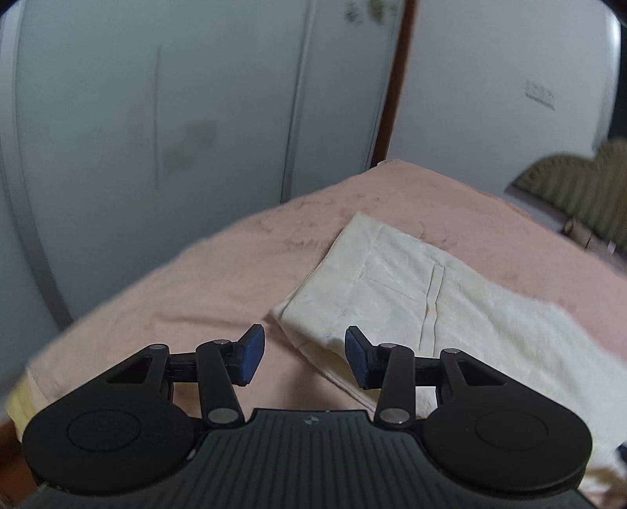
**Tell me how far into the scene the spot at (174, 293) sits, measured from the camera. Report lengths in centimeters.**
22.1 centimeters

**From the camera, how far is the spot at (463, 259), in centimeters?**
37.3 centimeters

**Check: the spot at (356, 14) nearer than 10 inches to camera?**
No

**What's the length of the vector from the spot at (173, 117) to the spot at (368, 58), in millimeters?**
1013 millimeters

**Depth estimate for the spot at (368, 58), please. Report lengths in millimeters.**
1073 millimeters

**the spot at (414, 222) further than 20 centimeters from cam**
Yes

